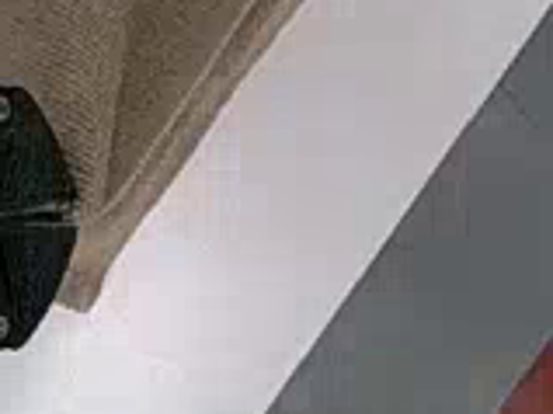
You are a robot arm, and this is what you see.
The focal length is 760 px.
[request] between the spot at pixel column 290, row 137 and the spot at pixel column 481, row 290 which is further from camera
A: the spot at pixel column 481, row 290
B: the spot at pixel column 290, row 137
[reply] A
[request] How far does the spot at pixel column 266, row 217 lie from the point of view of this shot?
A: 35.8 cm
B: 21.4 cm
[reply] A
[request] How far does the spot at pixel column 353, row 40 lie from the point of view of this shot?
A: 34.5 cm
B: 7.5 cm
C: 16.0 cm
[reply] A
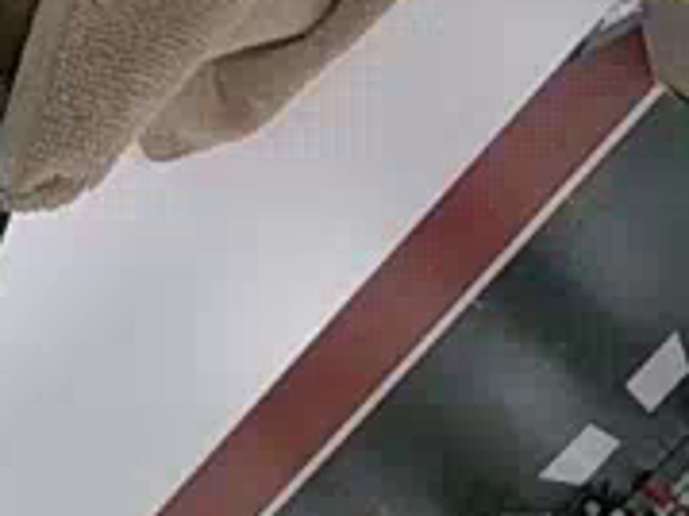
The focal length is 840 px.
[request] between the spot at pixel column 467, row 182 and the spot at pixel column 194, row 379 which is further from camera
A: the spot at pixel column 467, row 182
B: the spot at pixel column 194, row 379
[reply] A
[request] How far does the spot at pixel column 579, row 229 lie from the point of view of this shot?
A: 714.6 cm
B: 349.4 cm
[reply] B
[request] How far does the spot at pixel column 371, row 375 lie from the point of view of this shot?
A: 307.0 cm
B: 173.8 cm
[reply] A
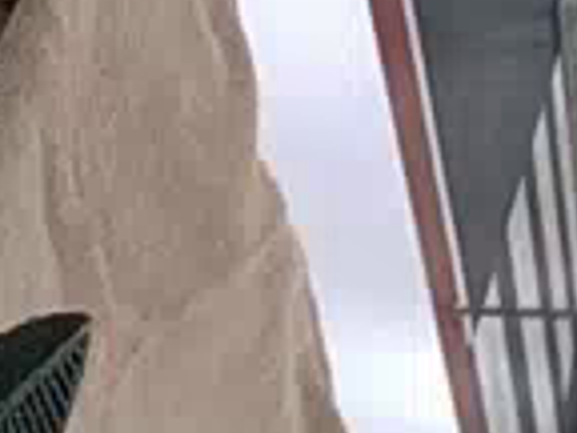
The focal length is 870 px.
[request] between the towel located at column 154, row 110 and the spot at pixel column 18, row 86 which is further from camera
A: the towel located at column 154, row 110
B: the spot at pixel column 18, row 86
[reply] A
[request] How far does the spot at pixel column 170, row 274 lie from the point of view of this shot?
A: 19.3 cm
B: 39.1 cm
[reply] B
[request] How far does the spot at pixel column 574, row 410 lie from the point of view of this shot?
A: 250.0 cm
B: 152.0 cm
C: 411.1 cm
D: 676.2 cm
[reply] D
